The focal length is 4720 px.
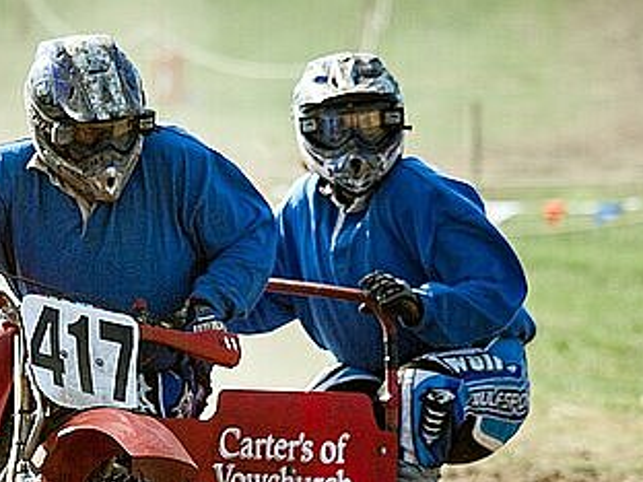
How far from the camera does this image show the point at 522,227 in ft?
149

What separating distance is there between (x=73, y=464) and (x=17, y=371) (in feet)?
1.03

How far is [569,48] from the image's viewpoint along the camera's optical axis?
6440cm

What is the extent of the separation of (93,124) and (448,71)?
4856 cm

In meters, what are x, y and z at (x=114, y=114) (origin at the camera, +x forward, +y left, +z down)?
(13.84, 0.61, -0.37)

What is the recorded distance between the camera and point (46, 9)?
2291 inches

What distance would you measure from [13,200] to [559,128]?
140 feet

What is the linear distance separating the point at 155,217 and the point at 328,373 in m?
1.75

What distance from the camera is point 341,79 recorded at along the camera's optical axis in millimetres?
15879

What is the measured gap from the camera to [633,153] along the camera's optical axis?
53755 millimetres

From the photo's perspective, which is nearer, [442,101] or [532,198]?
[532,198]

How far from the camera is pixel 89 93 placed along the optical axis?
545 inches

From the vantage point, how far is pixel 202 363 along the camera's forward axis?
1466 cm

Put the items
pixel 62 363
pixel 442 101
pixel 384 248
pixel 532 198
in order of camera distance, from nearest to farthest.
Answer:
pixel 62 363, pixel 384 248, pixel 532 198, pixel 442 101

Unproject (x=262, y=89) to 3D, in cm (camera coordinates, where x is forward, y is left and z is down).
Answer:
(5987, 75, -192)

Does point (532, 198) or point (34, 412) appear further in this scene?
point (532, 198)

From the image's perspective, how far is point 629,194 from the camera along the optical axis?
158 ft

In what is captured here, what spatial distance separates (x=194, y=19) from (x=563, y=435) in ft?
121

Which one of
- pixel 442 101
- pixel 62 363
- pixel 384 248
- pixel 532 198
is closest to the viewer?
pixel 62 363

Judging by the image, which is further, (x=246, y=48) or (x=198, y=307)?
(x=246, y=48)

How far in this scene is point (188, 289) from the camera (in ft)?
48.4

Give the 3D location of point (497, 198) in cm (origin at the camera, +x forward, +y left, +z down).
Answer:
(4782, -179, -43)

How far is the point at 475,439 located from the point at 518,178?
35.6 metres
